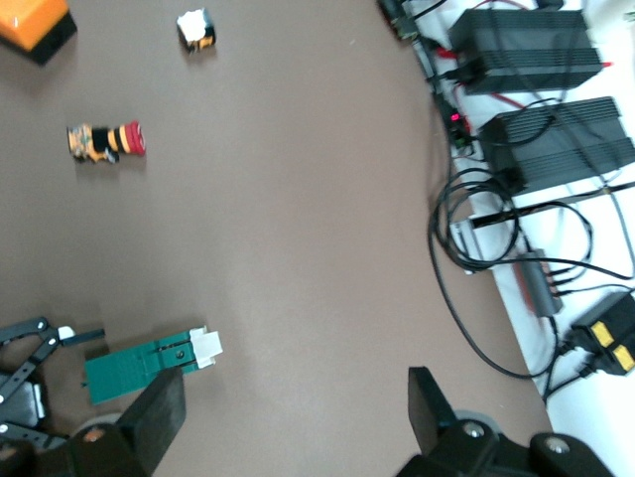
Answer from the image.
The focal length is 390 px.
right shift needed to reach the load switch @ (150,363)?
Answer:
No
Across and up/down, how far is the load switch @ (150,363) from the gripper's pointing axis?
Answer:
Left: 16.2 cm; down: 9.3 cm
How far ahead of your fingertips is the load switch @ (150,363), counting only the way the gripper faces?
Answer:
22.1 cm
